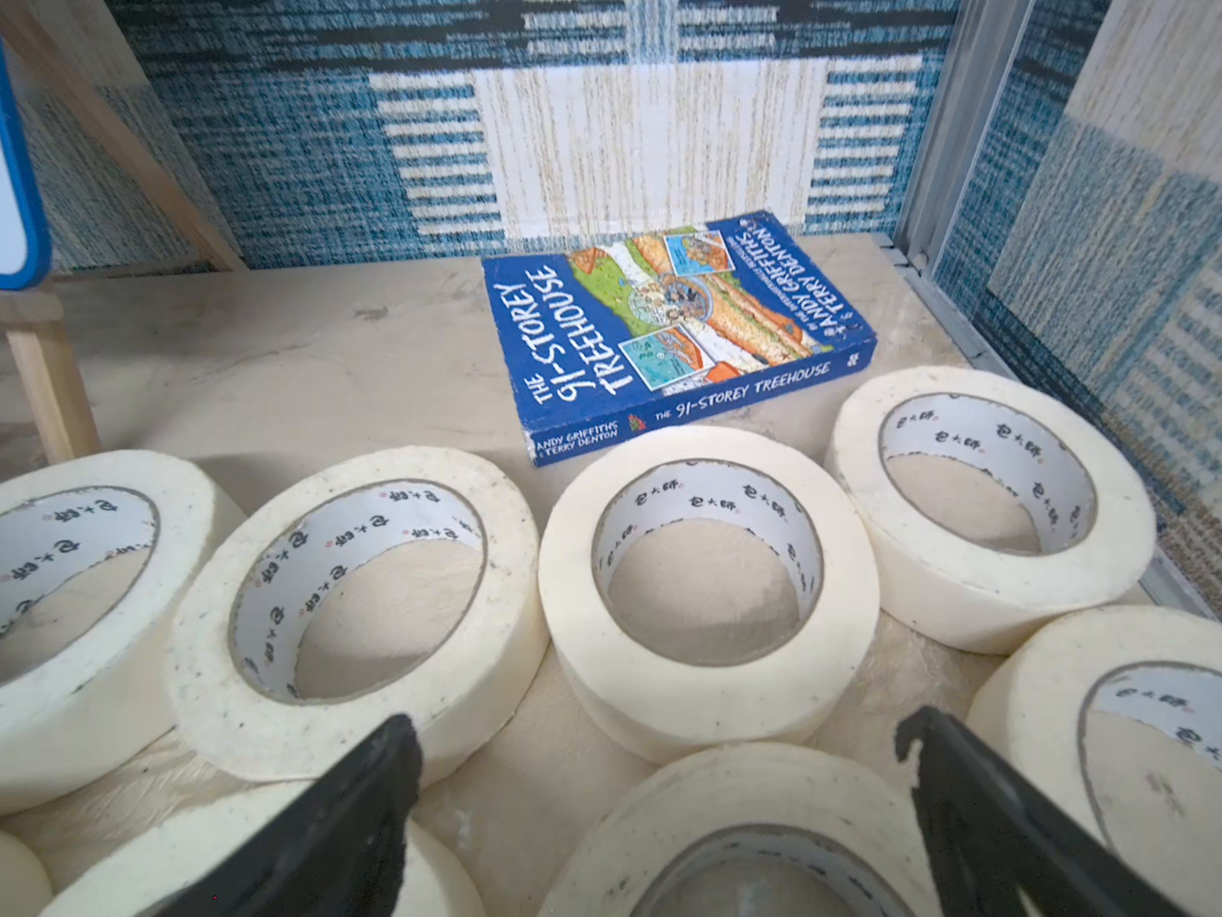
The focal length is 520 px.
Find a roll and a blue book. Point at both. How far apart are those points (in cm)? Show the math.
Roll: pixel (58, 724), depth ≈ 14.8 cm
Blue book: pixel (658, 329), depth ≈ 28.6 cm
Offset across the image ≈ 21.9 cm
Depth offset = 28.6 - 14.8 = 13.8 cm
Straight-line distance = √(offset across the image² + depth offset²) = √(21.9² + 13.8²) = 25.9 cm
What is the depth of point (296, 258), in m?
0.427
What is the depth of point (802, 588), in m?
0.201
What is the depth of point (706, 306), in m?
0.299
